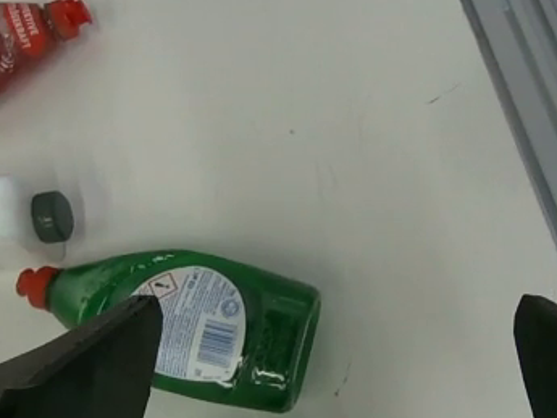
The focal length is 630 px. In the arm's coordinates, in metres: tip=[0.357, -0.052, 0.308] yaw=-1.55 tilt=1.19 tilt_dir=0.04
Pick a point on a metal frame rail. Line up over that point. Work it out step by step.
Metal frame rail: at (546, 141)
Going straight down, the gripper lands at: (363, 396)
Gap right in the picture: about 0.143 m
Gap up in the picture: about 0.186 m
Picture right, in the arm's axes = (cos(yaw), sin(yaw)) = (cos(-1.55), sin(-1.55)) = (0.021, -1.000)
Picture up, in the arm's axes = (-sin(yaw), cos(yaw)) = (1.000, 0.021)
Move = gap right * picture right + gap up * picture up = 0.143 * (0.021, -1.000) + 0.186 * (1.000, 0.021) = (0.189, -0.139) m
Goal = tip + move = (0.357, -0.052) + (0.189, -0.139) = (0.546, -0.191) m
Distance to move = sqrt(0.189^2 + (-0.139)^2) = 0.235 m
Already lined up (within 0.02 m)? 0.235 >= 0.02, so no
